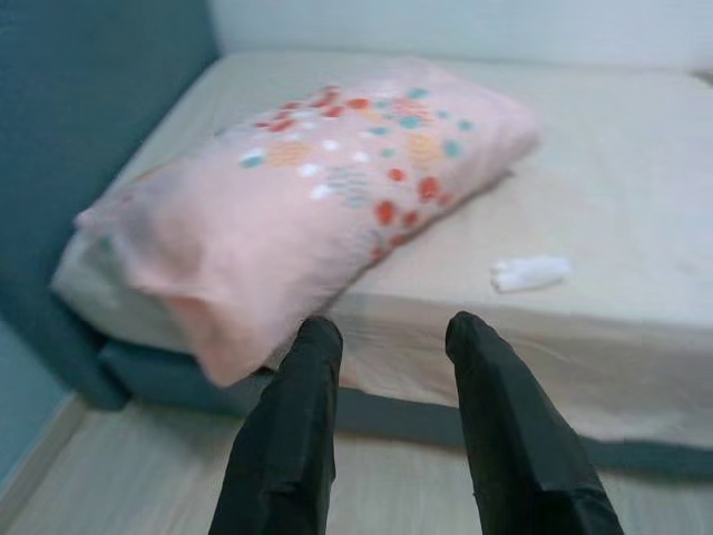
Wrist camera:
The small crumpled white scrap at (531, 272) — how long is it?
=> 0.113 m
